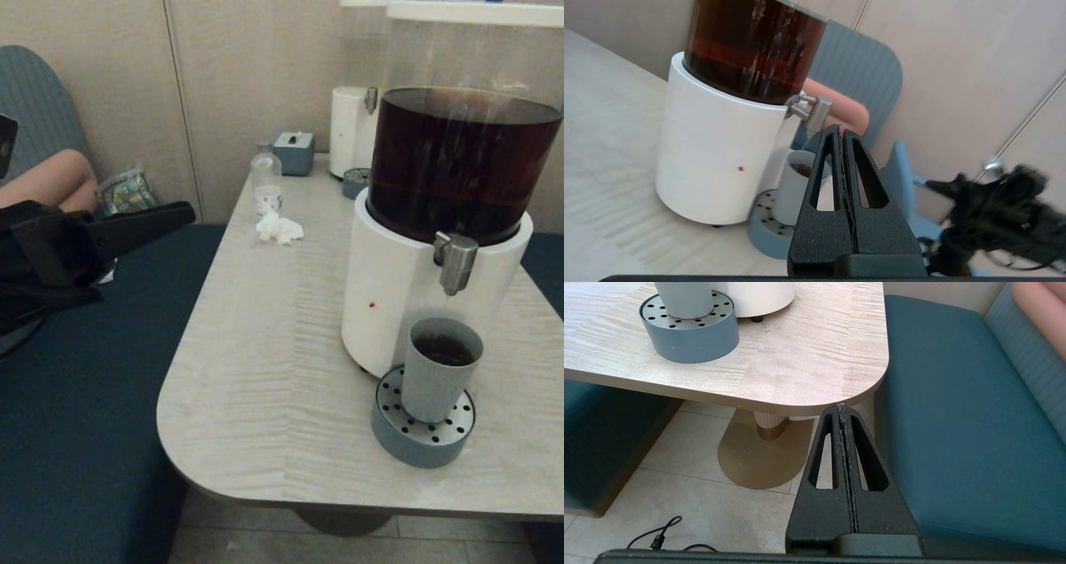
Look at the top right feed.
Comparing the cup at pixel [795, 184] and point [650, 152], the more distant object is point [650, 152].
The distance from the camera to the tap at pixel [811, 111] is 37.4 centimetres.
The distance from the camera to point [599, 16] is 106.6 centimetres.
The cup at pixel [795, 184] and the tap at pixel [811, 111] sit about 11.3 centimetres from each other.
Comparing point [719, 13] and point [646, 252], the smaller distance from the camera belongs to point [719, 13].
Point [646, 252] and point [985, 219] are 64.3 centimetres apart.
